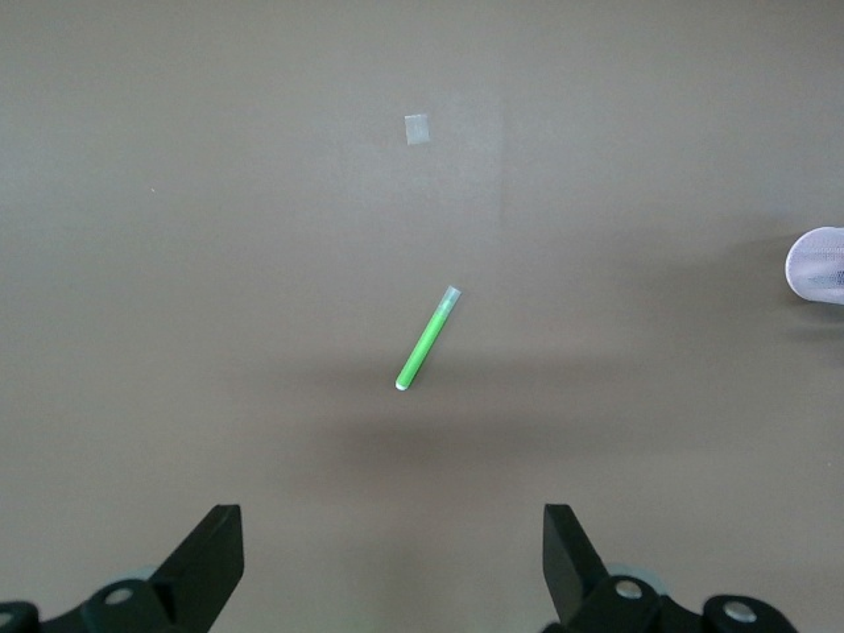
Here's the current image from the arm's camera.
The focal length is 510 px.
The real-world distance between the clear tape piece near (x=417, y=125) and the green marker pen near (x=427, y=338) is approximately 23.2 cm.
